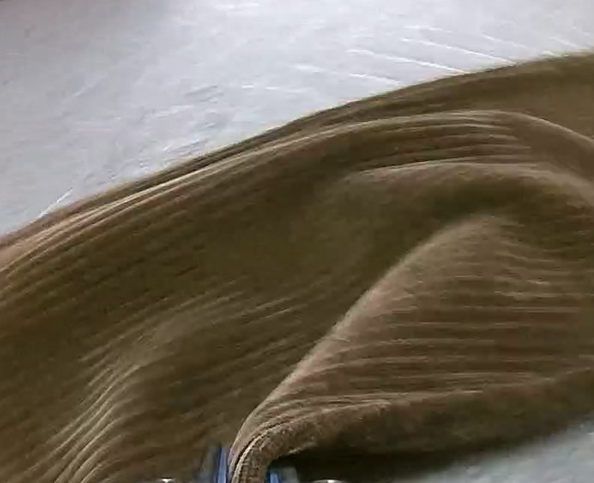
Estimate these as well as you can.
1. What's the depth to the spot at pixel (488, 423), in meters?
0.158
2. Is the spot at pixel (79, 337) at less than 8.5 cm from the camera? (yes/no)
no
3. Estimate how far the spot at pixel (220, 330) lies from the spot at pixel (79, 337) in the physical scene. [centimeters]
4.8
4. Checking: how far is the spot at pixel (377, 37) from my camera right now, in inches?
14.3
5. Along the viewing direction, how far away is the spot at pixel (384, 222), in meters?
0.196
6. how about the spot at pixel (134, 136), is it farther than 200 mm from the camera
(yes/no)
yes
